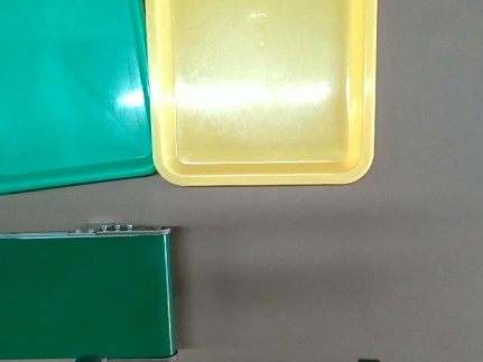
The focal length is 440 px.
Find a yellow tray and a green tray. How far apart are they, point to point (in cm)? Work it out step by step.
Yellow tray: pixel (263, 25), depth ~ 52.1 cm
Green tray: pixel (37, 24), depth ~ 52.2 cm
Gap in the image plane ~ 27.5 cm
Depth gap = 52.2 - 52.1 = 0.1 cm
Distance = sqrt(gap in the image plane**2 + depth gap**2) = sqrt(27.5**2 + 0.1**2) = 27.5 cm
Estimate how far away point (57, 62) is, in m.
0.530
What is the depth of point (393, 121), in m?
0.541
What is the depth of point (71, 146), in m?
0.546
